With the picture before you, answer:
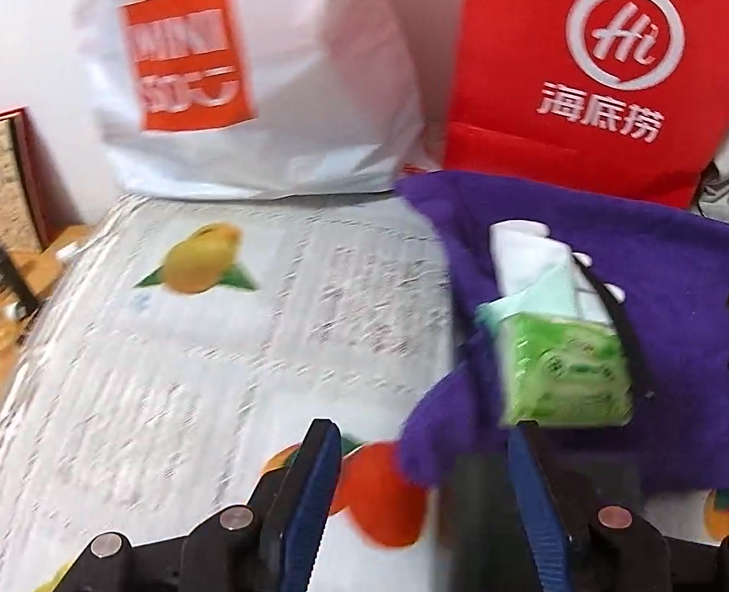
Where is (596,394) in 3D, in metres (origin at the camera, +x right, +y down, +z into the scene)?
(0.110, 0.047, 0.193)

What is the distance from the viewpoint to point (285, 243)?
307 mm

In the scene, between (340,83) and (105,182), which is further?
(105,182)

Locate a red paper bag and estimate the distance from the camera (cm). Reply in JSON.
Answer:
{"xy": [609, 54], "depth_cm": 24.8}

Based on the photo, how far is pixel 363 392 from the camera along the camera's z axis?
0.782 feet

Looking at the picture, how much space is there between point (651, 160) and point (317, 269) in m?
0.274

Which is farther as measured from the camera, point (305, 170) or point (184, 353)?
point (305, 170)

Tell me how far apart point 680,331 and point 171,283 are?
35.4cm

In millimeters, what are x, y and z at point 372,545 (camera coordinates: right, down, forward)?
(1, 114, 186)

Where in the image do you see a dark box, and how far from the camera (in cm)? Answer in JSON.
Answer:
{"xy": [506, 577], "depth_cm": 12.5}

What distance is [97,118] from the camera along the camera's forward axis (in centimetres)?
27.7

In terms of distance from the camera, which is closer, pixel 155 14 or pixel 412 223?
pixel 155 14

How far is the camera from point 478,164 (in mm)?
347

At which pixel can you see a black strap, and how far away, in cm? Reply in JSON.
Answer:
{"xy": [623, 336], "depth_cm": 20.5}

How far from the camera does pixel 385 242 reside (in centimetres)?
31.1

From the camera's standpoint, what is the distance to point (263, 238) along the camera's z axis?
0.309 metres

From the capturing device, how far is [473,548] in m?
0.133

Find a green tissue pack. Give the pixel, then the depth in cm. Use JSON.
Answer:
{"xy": [565, 372], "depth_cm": 19.4}

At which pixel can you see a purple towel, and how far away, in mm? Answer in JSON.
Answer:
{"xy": [675, 276], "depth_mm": 295}

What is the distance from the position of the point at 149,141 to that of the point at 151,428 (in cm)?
18.8

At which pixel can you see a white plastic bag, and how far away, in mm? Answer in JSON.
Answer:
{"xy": [241, 48], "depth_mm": 213}

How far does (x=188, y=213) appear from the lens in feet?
1.076

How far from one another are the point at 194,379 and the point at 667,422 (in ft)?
0.912
